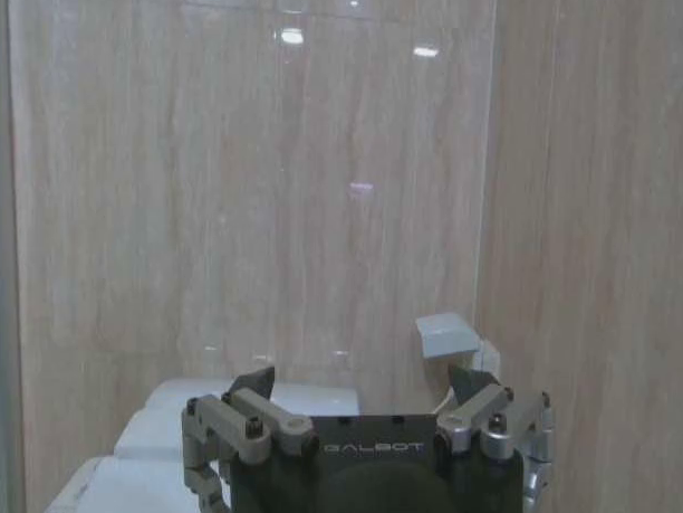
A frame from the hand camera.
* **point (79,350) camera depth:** 82.9 centimeters.
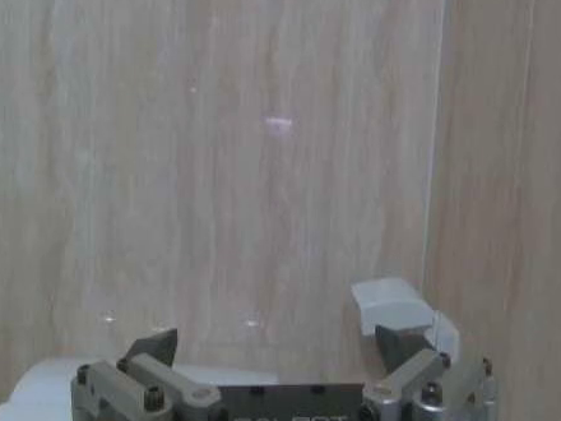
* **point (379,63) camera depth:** 75.9 centimeters.
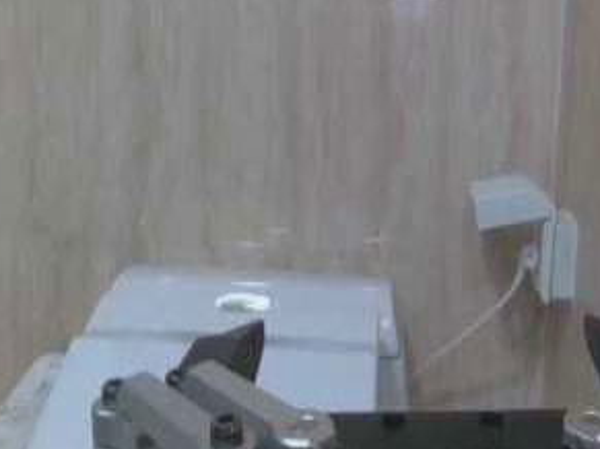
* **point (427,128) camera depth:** 107.2 centimeters.
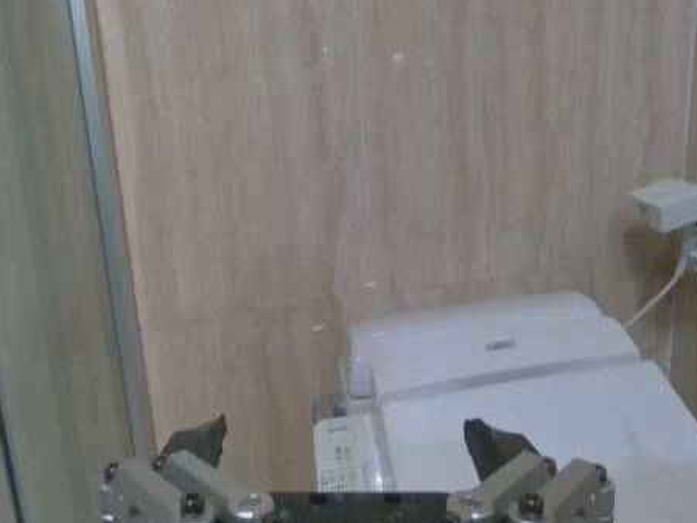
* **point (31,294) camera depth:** 84.0 centimeters.
